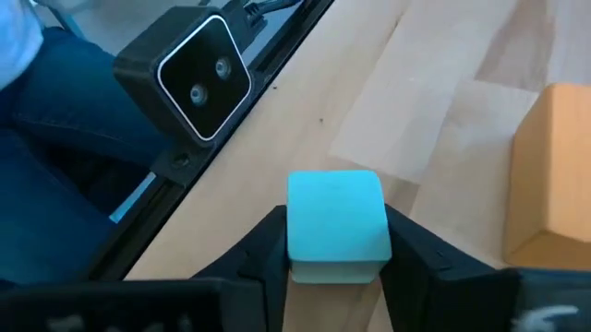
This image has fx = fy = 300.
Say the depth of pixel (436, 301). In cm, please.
It's roughly 6.1 centimeters from the lens.
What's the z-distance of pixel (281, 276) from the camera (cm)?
I'd estimate 8.7 centimeters.
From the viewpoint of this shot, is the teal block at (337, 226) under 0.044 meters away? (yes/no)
no
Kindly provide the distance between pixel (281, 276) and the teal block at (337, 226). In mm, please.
Roughly 22 millimeters.
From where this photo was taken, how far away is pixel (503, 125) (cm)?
It's roughly 13.3 centimeters from the lens.
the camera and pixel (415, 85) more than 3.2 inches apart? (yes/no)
yes
